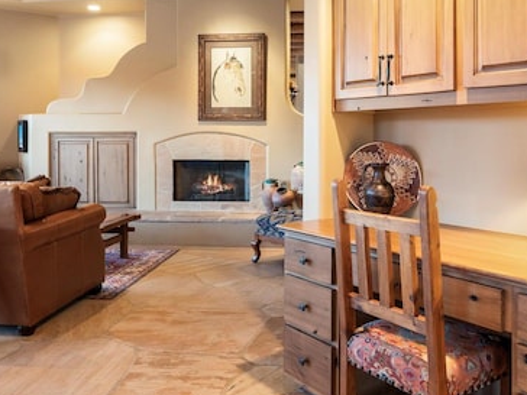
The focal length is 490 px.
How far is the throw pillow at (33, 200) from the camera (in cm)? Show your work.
Edge pixels: (30, 182), (32, 222)
True size ~ 25.2 cm
Apparent size = sqrt((32 - 30)**2 + (222 - 182)**2) = 40 px
Distance = focal length * true size / apparent size = 490 * 25.2 / 40 = 308.7 cm
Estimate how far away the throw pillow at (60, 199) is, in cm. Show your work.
Edge pixels: (42, 201), (79, 201)
True size ~ 26.0 cm
Apparent size = 79 - 42 = 37 px
Distance = focal length * true size / apparent size = 490 * 26.0 / 37 = 344.3 cm
